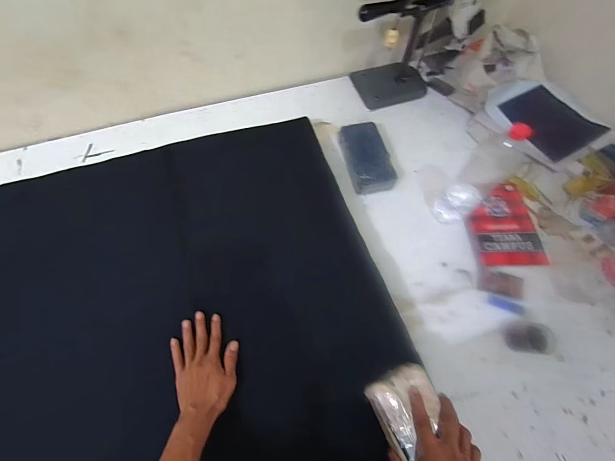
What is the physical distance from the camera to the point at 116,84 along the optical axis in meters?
0.832

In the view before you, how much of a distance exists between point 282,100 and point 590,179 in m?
0.963

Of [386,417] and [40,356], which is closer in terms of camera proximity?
[386,417]

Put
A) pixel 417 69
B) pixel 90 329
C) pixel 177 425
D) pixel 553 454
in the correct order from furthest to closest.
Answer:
pixel 417 69
pixel 90 329
pixel 553 454
pixel 177 425

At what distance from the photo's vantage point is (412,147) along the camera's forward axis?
93.7 cm

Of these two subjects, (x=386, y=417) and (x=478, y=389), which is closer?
(x=386, y=417)

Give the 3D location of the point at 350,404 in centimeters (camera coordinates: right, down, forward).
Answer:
(8.0, 32.3, 52.4)

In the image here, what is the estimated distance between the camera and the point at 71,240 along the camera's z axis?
803 mm

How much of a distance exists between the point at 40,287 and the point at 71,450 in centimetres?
44.9

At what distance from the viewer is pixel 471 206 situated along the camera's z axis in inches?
28.73

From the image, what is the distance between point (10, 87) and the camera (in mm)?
751

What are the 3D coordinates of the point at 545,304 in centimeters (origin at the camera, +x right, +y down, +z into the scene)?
(54.9, 17.0, 64.9)

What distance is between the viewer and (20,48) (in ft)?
2.285

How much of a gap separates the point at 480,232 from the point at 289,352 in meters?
0.580

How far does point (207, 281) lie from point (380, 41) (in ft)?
3.125

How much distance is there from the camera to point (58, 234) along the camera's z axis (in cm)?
78.1

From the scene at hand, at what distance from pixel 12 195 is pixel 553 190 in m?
1.470

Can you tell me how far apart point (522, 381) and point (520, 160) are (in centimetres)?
60.4

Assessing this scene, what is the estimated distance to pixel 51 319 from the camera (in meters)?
0.768

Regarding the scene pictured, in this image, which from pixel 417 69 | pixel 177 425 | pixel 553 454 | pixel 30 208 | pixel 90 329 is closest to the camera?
pixel 177 425

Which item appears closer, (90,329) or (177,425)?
(177,425)

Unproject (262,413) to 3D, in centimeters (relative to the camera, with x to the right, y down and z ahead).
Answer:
(-8.2, 33.6, 51.8)

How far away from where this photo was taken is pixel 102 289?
0.859m
